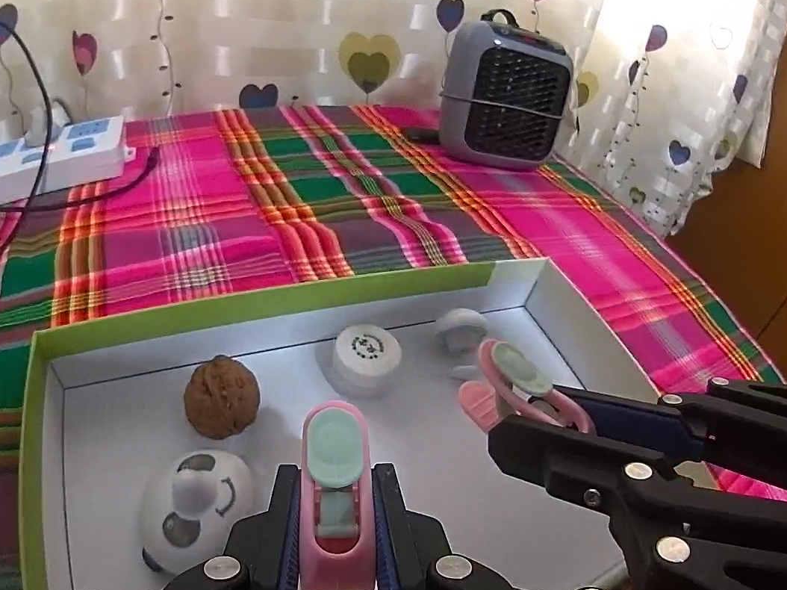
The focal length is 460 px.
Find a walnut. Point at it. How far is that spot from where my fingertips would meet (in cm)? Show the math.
Where the fingertips would meet: at (333, 481), depth ≈ 13.1 cm
Walnut: at (221, 393), depth ≈ 15.6 cm
Forward = object depth − fingertip depth = 15.6 − 13.1 = 2.5 cm
Right of the fingertips ≈ -3.9 cm
Down from the fingertips ≈ -2.4 cm
Distance = √(forward² + right² + down²) = √(2.5² + (-3.9)² + (-2.4)²) = 5.2 cm
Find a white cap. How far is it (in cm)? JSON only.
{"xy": [366, 356], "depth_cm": 17.8}
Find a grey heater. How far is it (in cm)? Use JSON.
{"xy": [507, 101], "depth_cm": 31.8}
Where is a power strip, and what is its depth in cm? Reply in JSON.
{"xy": [30, 158], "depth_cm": 26.0}
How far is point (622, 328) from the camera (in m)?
0.24
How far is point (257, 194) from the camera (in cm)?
28.8
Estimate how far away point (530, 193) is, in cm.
35.1
